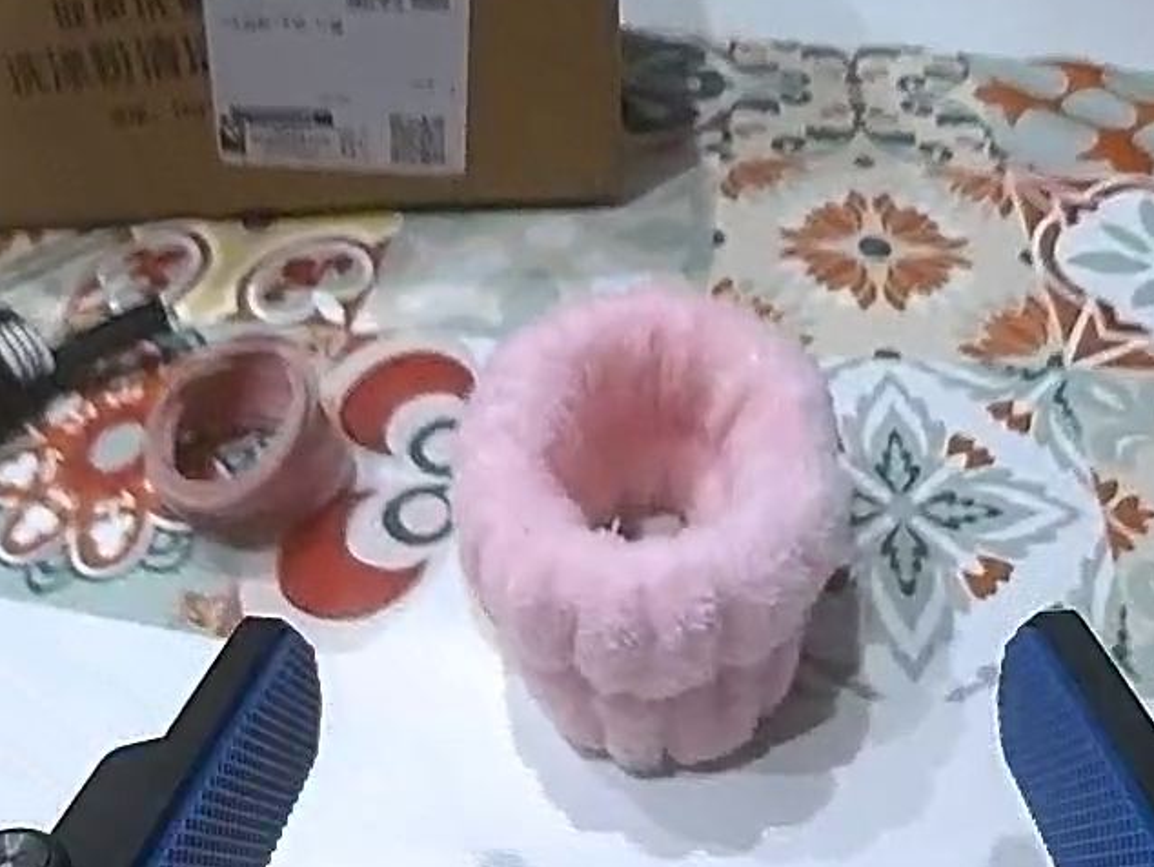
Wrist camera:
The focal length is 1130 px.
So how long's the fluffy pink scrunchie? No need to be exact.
8 centimeters.

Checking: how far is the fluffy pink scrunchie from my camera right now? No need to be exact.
16 centimeters.

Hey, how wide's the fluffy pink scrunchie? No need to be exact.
6 centimeters.

